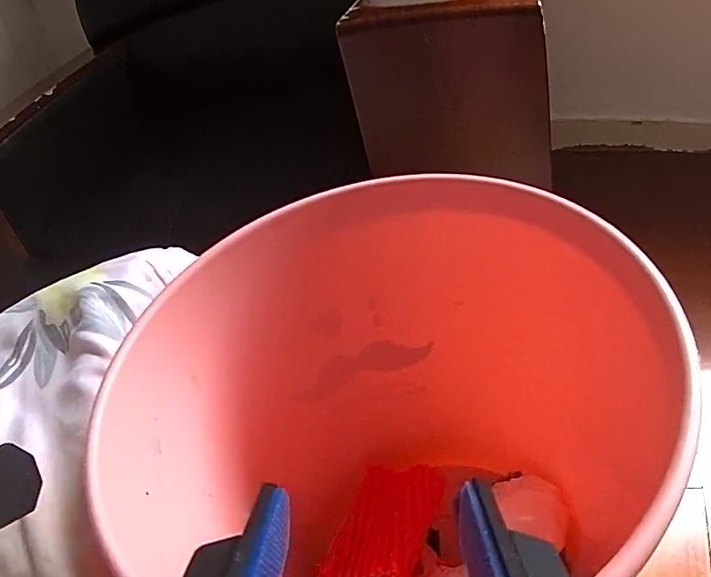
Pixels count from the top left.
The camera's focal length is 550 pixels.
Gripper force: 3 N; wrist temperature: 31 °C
Prompt: Are the camera and the pink bin at (547, 339) less than 600 mm apart? Write 1 for yes and 0 for no.
Response: 1

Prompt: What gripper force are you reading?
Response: 3 N

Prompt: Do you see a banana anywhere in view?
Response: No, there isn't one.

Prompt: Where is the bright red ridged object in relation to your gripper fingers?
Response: The bright red ridged object is between your two gripper fingers.

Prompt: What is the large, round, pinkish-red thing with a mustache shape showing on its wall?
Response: It is an open bin, like a bucket or wastebasket.

Prompt: Find the real distance, not the image one, between pixel (164, 496) and the pink bin at (547, 339). Reply in plain English.
Response: They're about 194 mm apart.

